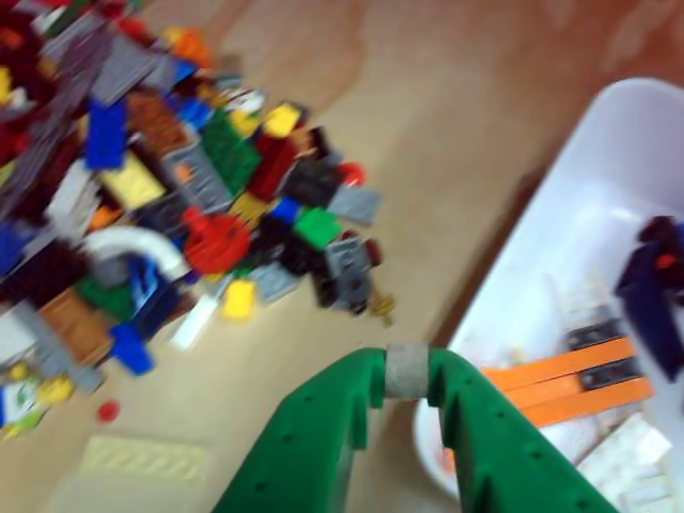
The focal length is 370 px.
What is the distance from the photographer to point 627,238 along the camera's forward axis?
26.9 cm

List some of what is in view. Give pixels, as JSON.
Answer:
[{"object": "bin", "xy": [641, 140]}]
